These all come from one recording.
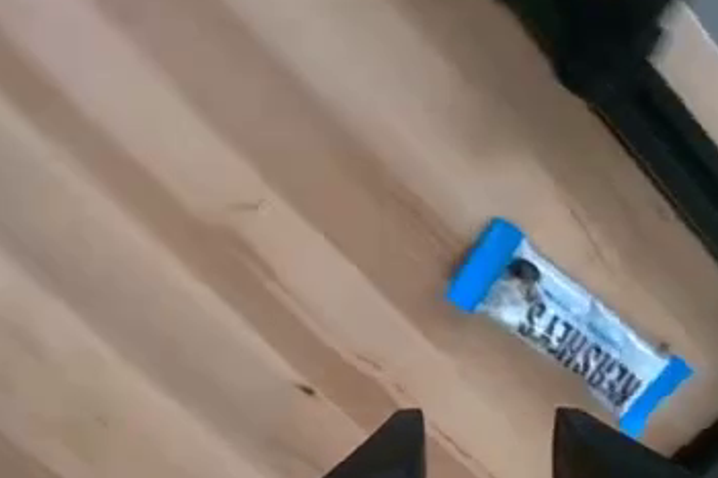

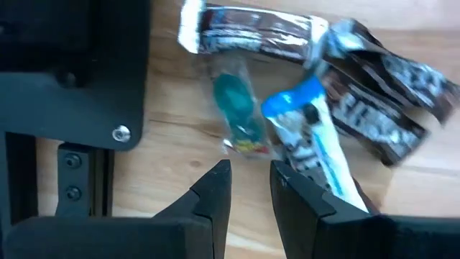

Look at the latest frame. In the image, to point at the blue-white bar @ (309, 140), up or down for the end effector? up
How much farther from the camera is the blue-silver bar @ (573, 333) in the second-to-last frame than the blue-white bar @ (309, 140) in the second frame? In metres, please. 0.125 meters
